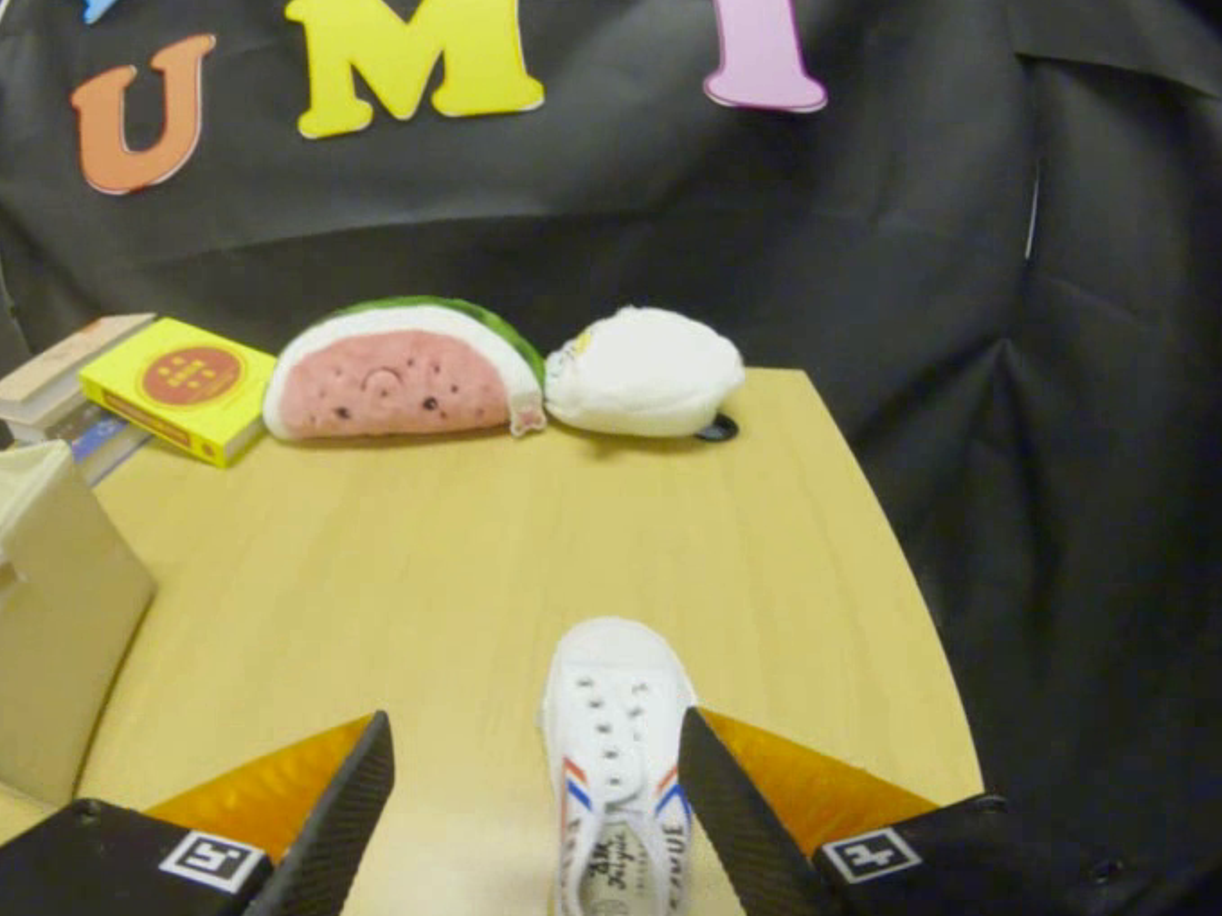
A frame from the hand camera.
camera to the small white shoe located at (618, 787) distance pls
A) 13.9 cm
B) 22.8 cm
B
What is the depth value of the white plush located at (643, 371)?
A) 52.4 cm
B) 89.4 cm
A
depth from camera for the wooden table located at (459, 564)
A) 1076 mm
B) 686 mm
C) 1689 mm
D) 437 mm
D
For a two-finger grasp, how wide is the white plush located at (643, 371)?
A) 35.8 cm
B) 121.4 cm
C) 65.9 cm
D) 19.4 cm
D
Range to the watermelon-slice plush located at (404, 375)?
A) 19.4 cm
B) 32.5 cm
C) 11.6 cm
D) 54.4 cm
D
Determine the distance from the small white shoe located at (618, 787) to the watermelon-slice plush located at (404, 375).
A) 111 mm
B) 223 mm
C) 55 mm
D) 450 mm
D
